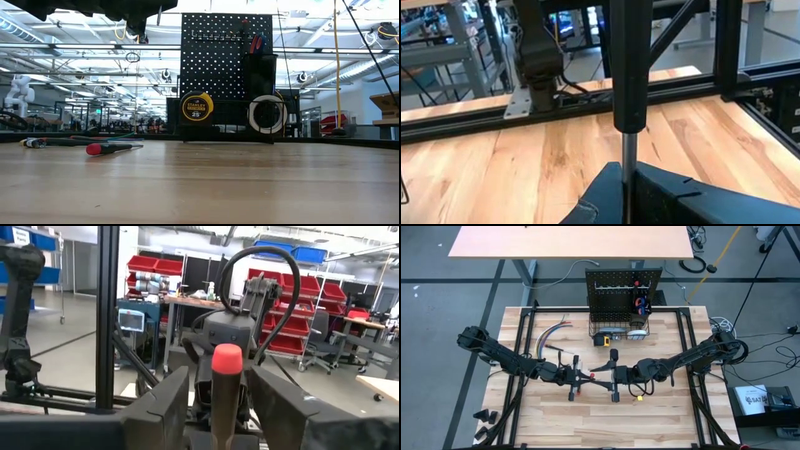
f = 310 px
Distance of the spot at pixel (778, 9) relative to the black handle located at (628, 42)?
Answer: 4.66m
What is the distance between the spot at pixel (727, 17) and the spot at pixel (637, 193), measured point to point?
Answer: 0.55m
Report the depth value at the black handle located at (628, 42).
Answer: 0.08m
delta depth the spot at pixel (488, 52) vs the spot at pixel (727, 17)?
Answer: 1.68m
